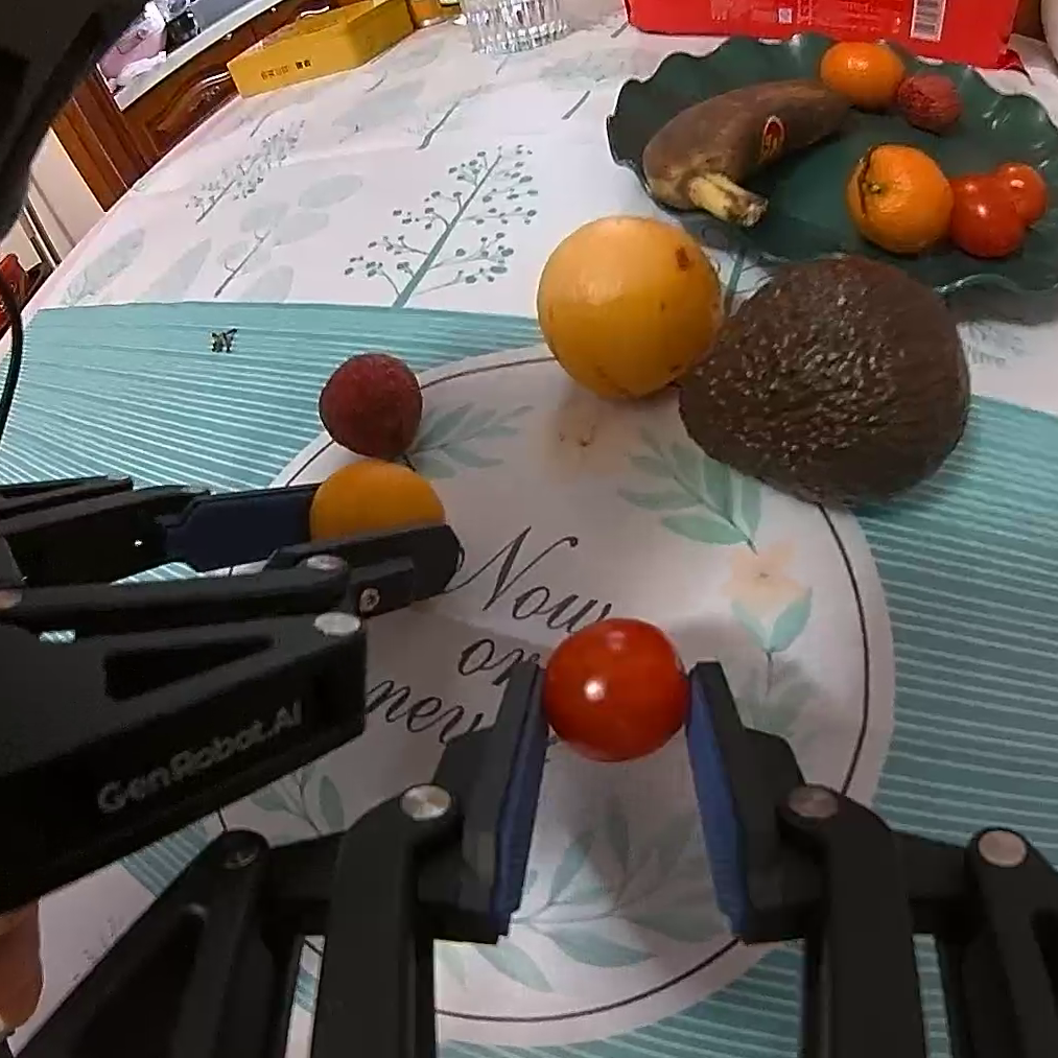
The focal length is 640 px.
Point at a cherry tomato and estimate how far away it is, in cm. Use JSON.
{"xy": [616, 701], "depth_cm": 10.6}
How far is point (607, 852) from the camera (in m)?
0.132
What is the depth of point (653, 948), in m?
0.119
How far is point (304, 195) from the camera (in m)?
0.307
